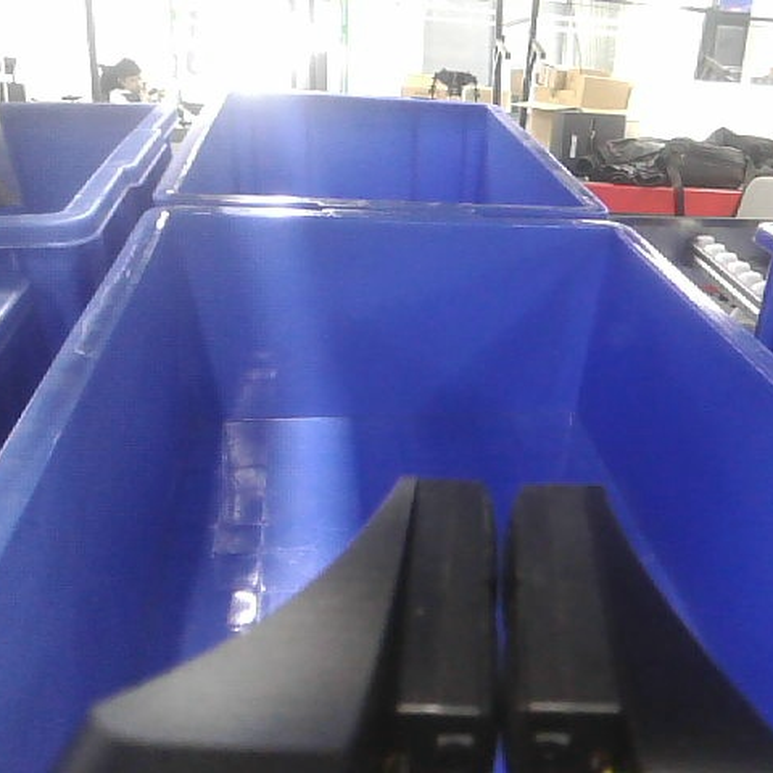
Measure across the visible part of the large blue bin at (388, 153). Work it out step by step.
Real size ≈ 33.8 cm
Endpoints: (182, 146), (552, 159)
Apparent size = √((552 - 182)² + (159 - 146)²) = 370 px
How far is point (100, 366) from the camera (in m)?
0.361
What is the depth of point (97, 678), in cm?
34.2
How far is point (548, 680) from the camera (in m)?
0.075
